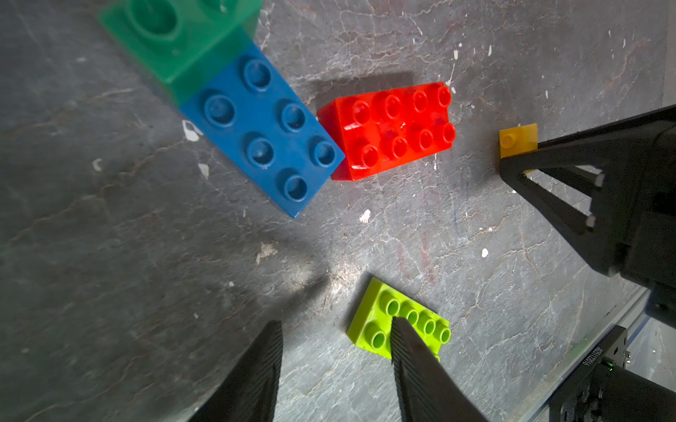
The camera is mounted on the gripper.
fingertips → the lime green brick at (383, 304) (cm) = 3
